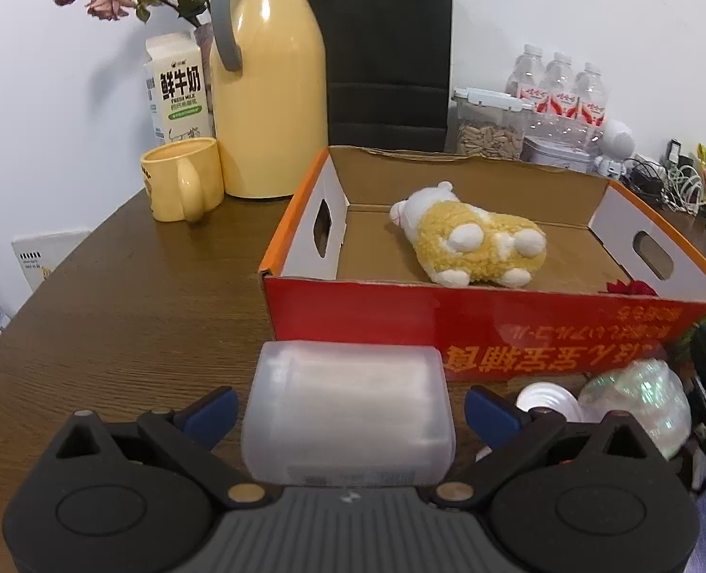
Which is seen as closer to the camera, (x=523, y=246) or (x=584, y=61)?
(x=523, y=246)

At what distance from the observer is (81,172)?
631mm

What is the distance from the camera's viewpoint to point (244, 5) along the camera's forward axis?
28.0 cm

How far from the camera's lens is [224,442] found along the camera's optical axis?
162 mm

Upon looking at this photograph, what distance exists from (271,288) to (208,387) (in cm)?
8.3

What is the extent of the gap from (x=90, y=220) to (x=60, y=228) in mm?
137

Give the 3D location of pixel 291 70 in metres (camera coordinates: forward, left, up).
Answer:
(0.331, 0.066, 0.233)

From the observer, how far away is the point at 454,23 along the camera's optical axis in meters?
0.464

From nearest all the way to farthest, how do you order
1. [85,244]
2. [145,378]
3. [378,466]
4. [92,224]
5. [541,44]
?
1. [378,466]
2. [145,378]
3. [85,244]
4. [541,44]
5. [92,224]

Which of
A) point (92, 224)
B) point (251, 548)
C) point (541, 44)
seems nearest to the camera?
point (251, 548)

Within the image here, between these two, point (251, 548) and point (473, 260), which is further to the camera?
point (473, 260)

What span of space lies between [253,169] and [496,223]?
0.893 ft

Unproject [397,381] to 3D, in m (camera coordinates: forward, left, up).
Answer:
(0.146, -0.019, -0.040)

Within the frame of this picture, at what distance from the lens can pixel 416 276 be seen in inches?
10.96

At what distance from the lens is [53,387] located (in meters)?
0.179

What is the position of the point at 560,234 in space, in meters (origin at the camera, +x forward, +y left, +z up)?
(0.345, -0.228, 0.060)

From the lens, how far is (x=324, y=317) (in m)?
0.164

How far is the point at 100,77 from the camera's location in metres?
0.506

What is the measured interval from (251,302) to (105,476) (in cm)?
20.6

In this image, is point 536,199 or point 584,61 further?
point 584,61

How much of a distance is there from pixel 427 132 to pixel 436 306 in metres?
0.406

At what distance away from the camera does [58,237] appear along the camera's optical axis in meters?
0.730

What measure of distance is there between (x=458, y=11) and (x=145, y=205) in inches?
22.77
